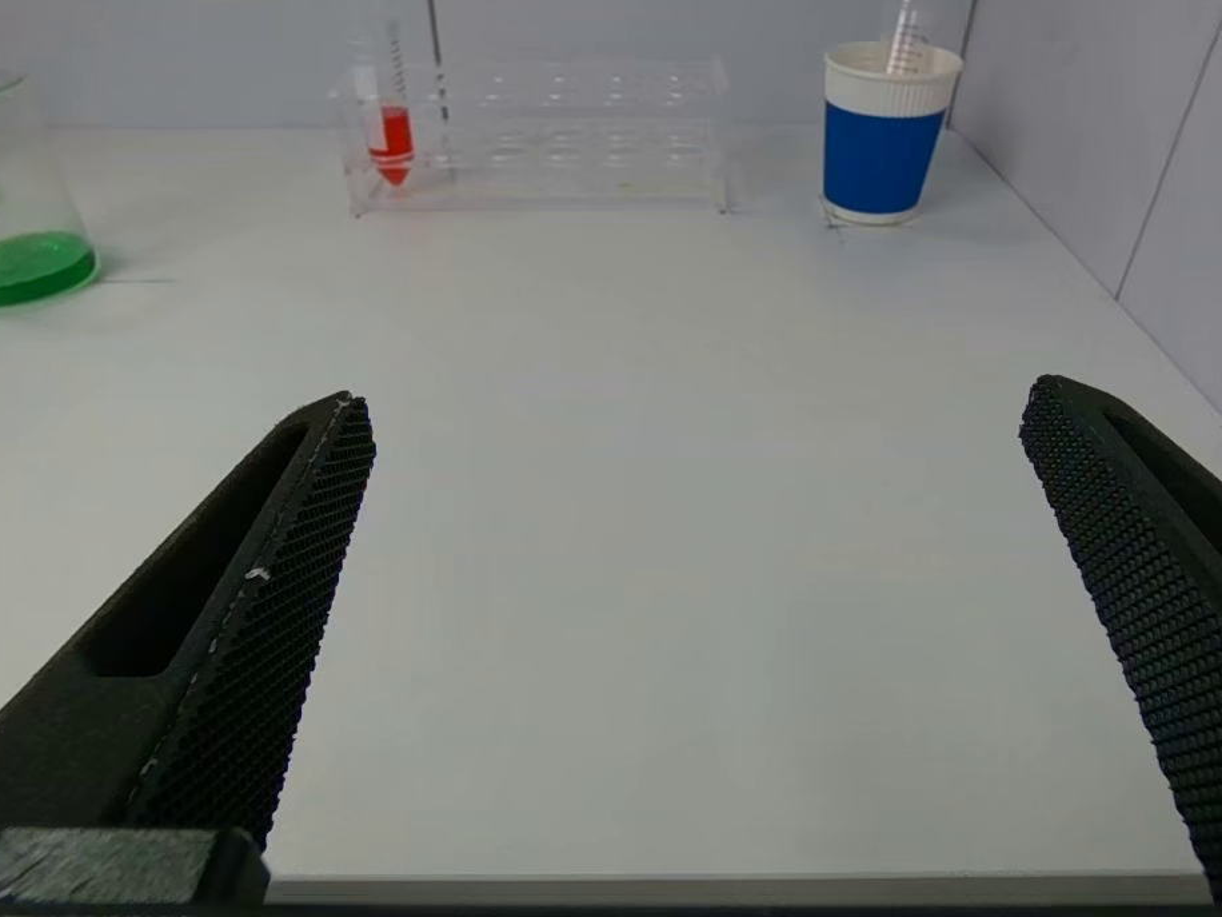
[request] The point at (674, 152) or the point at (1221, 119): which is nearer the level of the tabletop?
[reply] point at (674, 152)
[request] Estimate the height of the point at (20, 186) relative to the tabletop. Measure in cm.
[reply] 5.9
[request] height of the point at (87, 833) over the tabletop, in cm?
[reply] 16.2
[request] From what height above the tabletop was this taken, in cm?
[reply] 22.2
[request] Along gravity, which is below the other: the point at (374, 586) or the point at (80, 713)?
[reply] point at (374, 586)
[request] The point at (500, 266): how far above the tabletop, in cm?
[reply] 0.0
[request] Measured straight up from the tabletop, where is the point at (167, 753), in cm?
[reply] 15.9
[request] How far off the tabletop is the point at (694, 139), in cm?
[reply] 3.1
